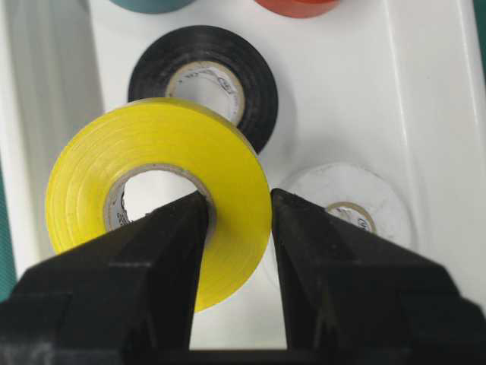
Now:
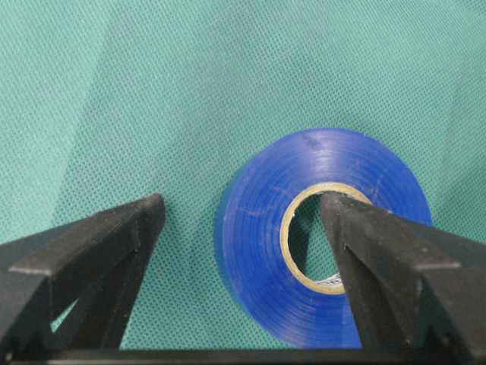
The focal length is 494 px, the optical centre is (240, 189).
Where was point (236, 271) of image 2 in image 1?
out of view
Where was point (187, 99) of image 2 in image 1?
out of view
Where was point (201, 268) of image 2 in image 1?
out of view
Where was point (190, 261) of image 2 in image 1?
out of view
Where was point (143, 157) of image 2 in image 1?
out of view
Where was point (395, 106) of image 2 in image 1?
out of view
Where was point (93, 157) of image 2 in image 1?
out of view
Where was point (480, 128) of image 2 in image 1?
out of view
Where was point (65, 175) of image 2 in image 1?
out of view
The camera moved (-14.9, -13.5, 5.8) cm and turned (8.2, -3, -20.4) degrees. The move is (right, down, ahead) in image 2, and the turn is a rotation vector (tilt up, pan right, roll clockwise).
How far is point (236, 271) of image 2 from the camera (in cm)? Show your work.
Match in image 1: out of view, so can't triangulate
Estimated depth: about 15.4 cm
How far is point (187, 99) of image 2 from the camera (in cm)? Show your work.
Match in image 1: out of view, so can't triangulate
Estimated depth: about 17.4 cm
